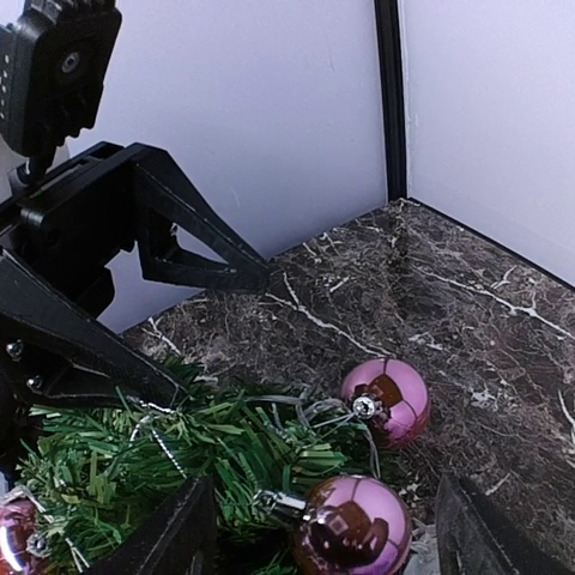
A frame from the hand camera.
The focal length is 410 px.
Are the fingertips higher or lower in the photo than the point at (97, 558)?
The fingertips are higher in the photo.
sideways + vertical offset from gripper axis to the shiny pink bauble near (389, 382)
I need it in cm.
The gripper should go 3.1 cm to the right and 3.7 cm down.
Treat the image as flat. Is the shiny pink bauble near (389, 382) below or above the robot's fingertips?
In the image, the shiny pink bauble near (389, 382) is above the robot's fingertips.
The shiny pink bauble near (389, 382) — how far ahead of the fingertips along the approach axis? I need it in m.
That'd be 0.093 m.
